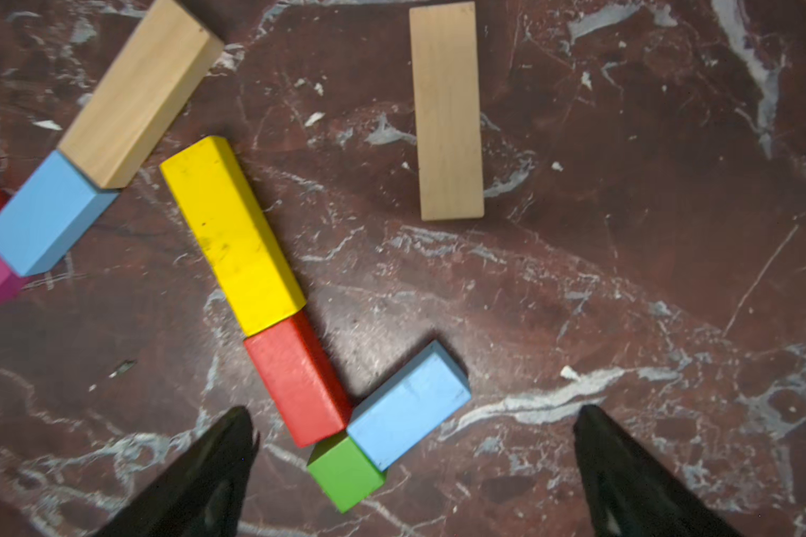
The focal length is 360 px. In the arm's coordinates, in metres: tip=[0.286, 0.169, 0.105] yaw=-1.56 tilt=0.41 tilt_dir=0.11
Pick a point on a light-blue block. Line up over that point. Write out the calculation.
Light-blue block: at (409, 405)
Spot straight below the gripper: (421, 311)
Offset right in the image ~ -0.005 m
Offset up in the image ~ -0.041 m
Image right, in the arm's axes = (cos(yaw), sin(yaw)) = (cos(-1.56), sin(-1.56)) = (0.011, -1.000)
Image up, in the arm's axes = (-sin(yaw), cos(yaw)) = (1.000, 0.011)
Move = offset right * image right + offset up * image up = -0.005 * (0.011, -1.000) + (-0.041) * (1.000, 0.011) = (-0.041, 0.005) m
Target = tip + move = (0.286, 0.169) + (-0.041, 0.005) = (0.245, 0.174) m
Distance to move = sqrt((-0.041)**2 + 0.005**2) = 0.041 m
Already lined up (within 0.02 m)? 0.041 >= 0.02, so no
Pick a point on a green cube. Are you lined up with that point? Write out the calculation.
Green cube: at (346, 471)
Spot straight below the gripper: (421, 311)
Offset right in the image ~ -0.038 m
Offset up in the image ~ -0.076 m
Image right, in the arm's axes = (cos(yaw), sin(yaw)) = (cos(-1.56), sin(-1.56)) = (0.011, -1.000)
Image up, in the arm's axes = (-sin(yaw), cos(yaw)) = (1.000, 0.011)
Move = offset right * image right + offset up * image up = -0.038 * (0.011, -1.000) + (-0.076) * (1.000, 0.011) = (-0.076, 0.037) m
Target = tip + move = (0.286, 0.169) + (-0.076, 0.037) = (0.210, 0.206) m
Distance to move = sqrt((-0.076)**2 + 0.037**2) = 0.085 m
Lined up (within 0.02 m)? 0.085 >= 0.02, so no
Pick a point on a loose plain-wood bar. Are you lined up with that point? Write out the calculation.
Loose plain-wood bar: at (447, 111)
Spot straight below the gripper: (421, 311)
Offset right in the image ~ 0.011 m
Offset up in the image ~ 0.093 m
Image right, in the arm's axes = (cos(yaw), sin(yaw)) = (cos(-1.56), sin(-1.56)) = (0.011, -1.000)
Image up, in the arm's axes = (-sin(yaw), cos(yaw)) = (1.000, 0.011)
Move = offset right * image right + offset up * image up = 0.011 * (0.011, -1.000) + 0.093 * (1.000, 0.011) = (0.093, -0.010) m
Target = tip + move = (0.286, 0.169) + (0.093, -0.010) = (0.379, 0.159) m
Distance to move = sqrt(0.093**2 + (-0.010)**2) = 0.094 m
Lined up (within 0.02 m)? 0.094 >= 0.02, so no
